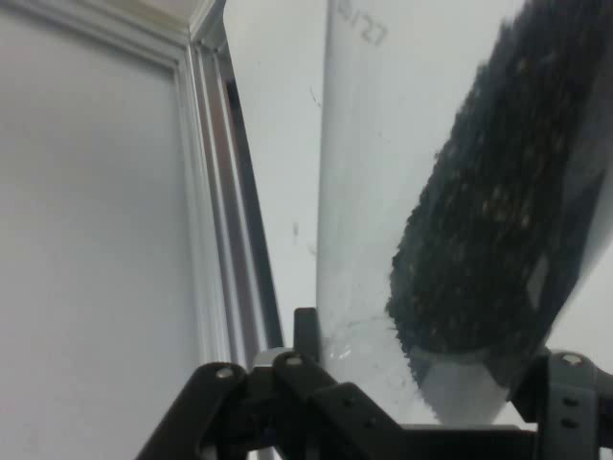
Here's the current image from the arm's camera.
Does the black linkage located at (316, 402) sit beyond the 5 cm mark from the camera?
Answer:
Yes
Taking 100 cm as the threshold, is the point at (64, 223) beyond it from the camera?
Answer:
No
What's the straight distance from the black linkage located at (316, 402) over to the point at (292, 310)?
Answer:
Approx. 35.3 cm
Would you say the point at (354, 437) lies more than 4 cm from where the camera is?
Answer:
Yes
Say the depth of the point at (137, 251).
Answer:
Approx. 67.4 cm
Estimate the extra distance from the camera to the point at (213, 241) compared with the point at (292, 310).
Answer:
Approx. 23.4 cm
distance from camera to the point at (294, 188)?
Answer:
Approx. 50.2 cm
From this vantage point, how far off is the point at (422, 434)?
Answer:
Approx. 10.6 cm
